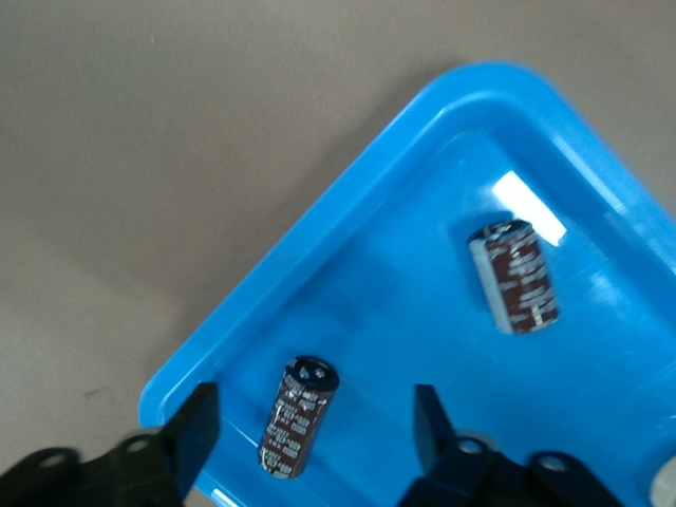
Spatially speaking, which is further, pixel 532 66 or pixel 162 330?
pixel 162 330

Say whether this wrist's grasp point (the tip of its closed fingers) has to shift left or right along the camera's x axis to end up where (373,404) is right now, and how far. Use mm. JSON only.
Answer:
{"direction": "right", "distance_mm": 28}

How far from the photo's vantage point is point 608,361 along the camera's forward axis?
20.7 centimetres

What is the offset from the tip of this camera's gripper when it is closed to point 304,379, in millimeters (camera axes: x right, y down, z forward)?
(-8, 0, 45)

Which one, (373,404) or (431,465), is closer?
(431,465)

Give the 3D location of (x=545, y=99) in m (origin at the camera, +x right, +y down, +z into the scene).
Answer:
(0.076, -0.059, 0.152)

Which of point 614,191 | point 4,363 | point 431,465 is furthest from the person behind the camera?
point 4,363

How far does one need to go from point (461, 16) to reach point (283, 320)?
168 millimetres

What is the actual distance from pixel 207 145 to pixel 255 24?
60 millimetres

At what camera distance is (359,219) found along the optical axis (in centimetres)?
18.3

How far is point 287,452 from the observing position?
0.216 metres

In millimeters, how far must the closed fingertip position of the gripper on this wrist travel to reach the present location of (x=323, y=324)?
62

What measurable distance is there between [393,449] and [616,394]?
0.403 ft

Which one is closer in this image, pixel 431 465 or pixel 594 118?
pixel 431 465

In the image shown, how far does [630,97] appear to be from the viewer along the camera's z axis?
0.178 metres

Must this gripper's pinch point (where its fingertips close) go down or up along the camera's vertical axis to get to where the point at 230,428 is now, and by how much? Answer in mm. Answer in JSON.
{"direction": "down", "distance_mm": 38}

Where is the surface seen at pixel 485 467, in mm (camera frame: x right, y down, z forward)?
(36, 52, 101)

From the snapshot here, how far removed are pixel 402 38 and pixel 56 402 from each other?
296 millimetres

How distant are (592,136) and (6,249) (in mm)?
302

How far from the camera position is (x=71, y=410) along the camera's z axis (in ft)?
0.857

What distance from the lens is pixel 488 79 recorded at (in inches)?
5.98

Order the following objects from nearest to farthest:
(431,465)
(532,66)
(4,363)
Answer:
1. (431,465)
2. (532,66)
3. (4,363)

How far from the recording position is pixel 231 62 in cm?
19.3

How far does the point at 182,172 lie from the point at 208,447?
13.4 centimetres

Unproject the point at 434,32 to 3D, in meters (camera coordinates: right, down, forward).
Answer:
(0.041, -0.100, 0.180)

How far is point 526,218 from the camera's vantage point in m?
0.193

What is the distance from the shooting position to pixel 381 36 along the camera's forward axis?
18.3cm
